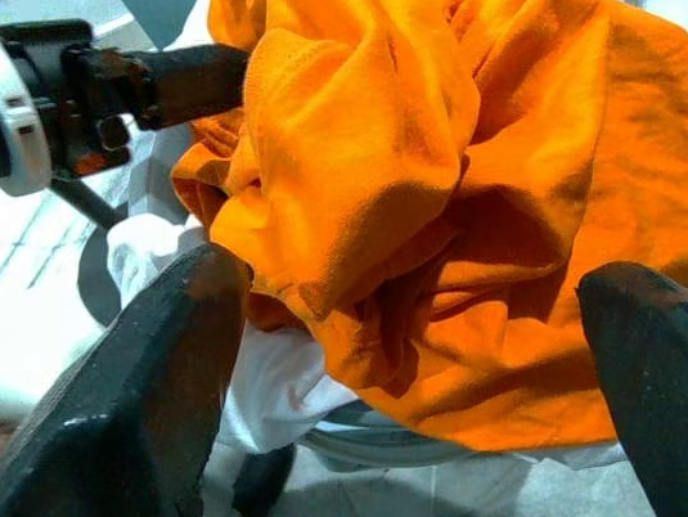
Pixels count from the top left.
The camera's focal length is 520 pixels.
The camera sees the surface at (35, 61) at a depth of 19.7 cm.
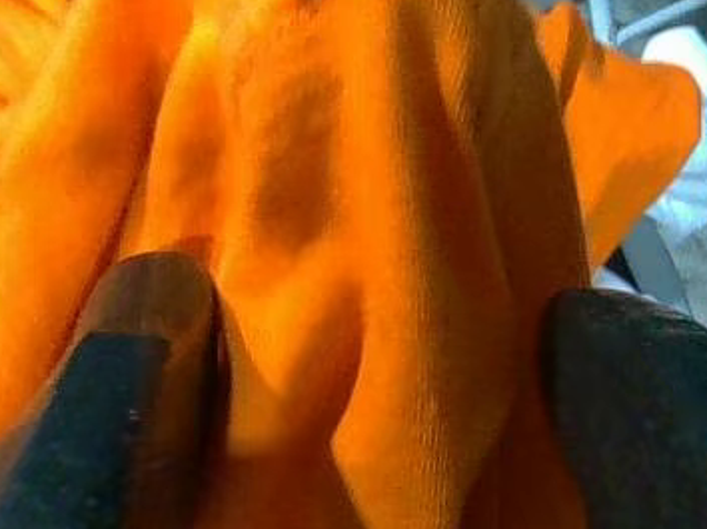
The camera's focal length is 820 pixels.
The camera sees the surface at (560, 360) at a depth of 9.1 cm.
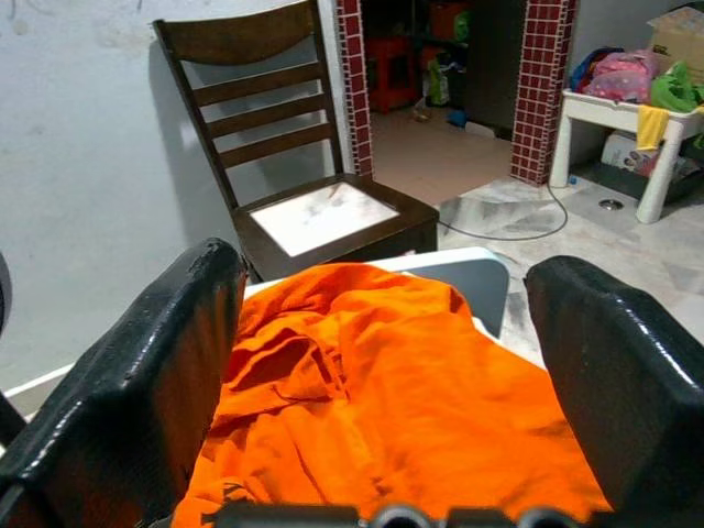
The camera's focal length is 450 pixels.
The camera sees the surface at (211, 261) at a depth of 8.7 cm.
